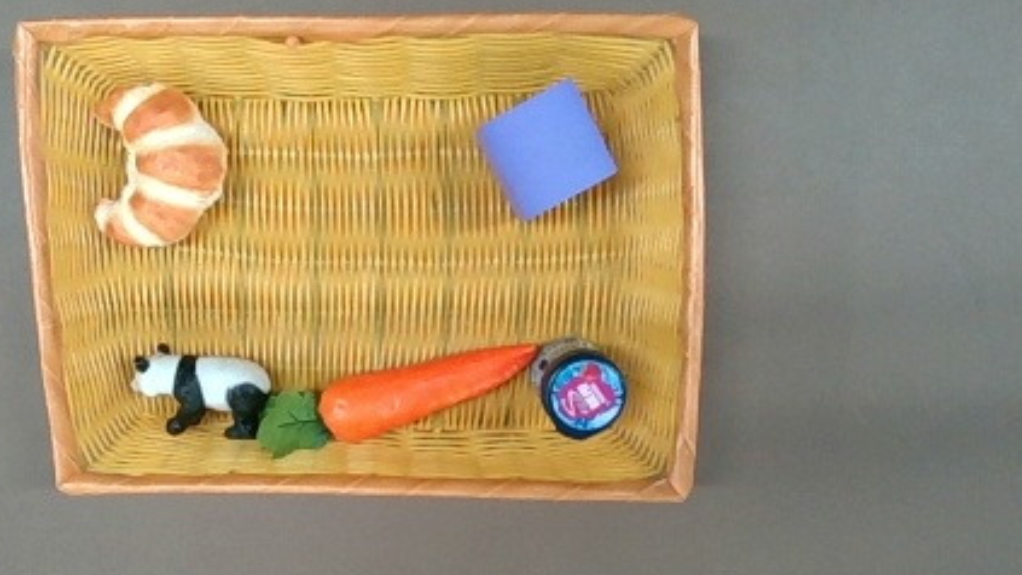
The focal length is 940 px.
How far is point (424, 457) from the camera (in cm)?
59.9
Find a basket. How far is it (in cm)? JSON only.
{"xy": [366, 247], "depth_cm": 61.1}
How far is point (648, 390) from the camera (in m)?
0.587
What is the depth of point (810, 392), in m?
0.621
